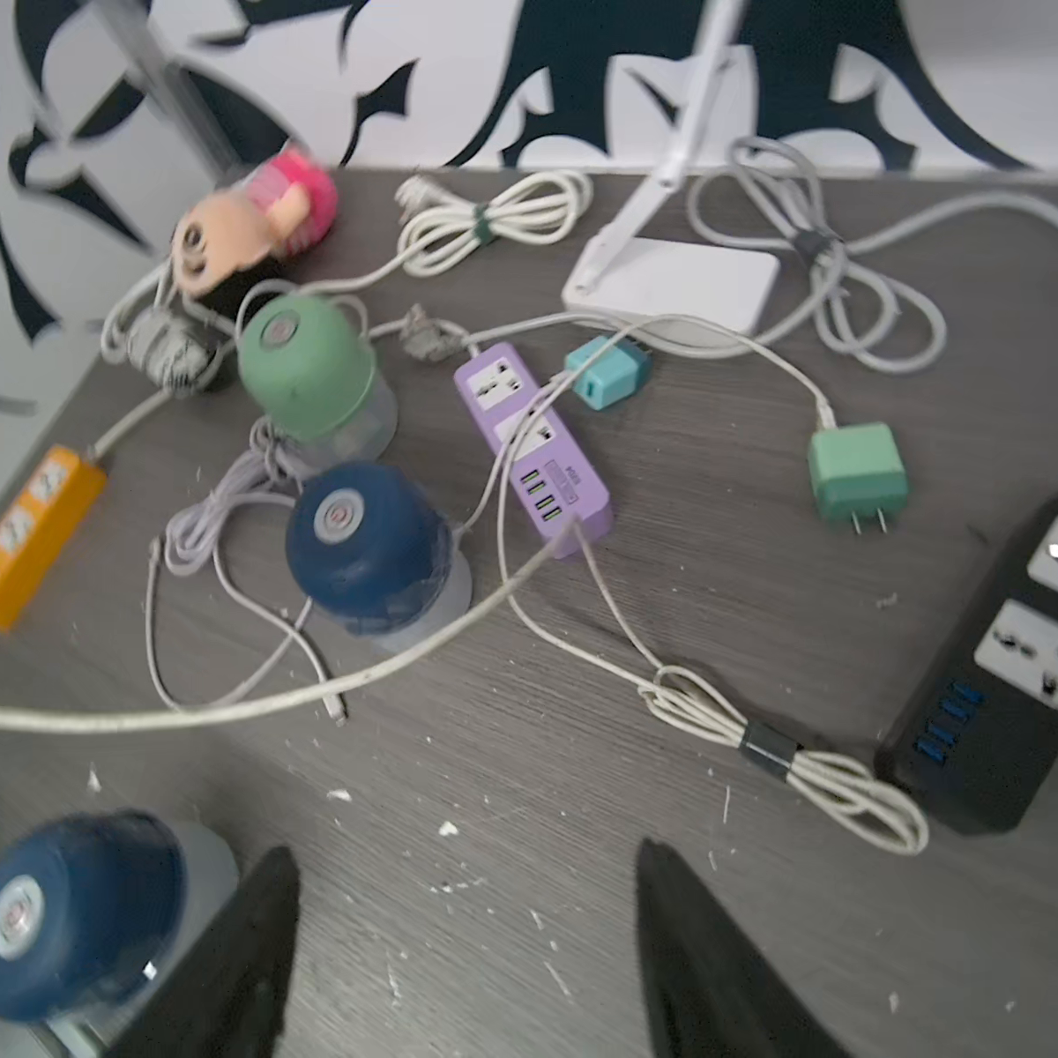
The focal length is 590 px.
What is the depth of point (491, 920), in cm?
32.0
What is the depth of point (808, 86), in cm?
44.8
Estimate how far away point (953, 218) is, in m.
0.403
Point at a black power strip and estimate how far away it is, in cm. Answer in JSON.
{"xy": [985, 725], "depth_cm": 26.0}
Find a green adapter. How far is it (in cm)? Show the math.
Location: (856, 465)
Endpoints: (852, 426), (863, 516)
Size in pixels = sqrt((863 - 852)**2 + (516 - 426)**2) = 91 px
Physical size ~ 4.8 cm
Depth = focal length * physical size / size in pixels = 590 * 4.8 / 91 = 31.1 cm
